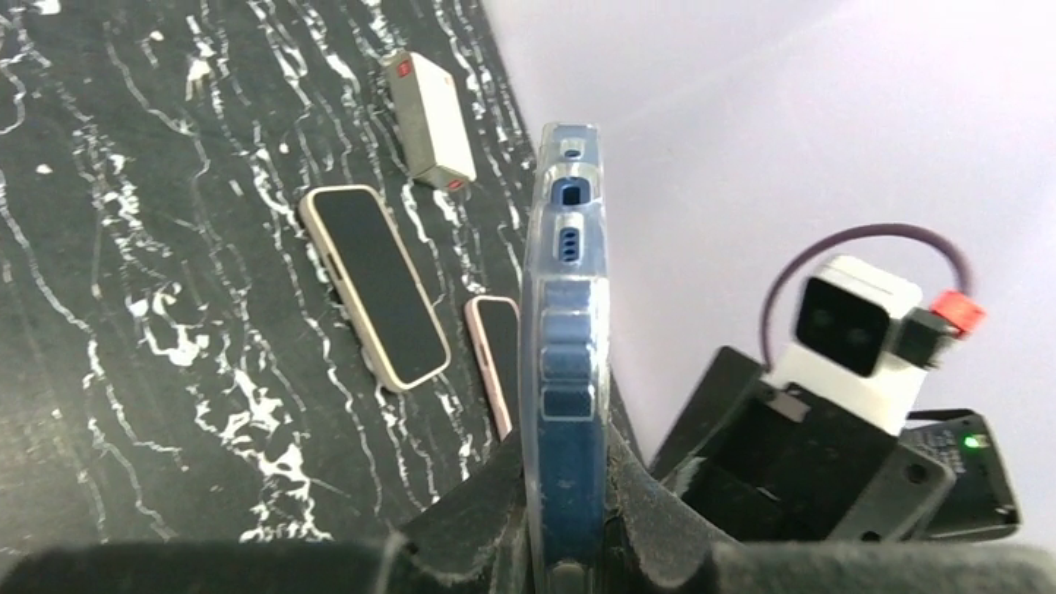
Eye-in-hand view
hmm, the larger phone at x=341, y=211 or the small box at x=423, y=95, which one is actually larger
The larger phone
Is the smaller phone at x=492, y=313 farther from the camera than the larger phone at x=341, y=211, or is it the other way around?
The smaller phone
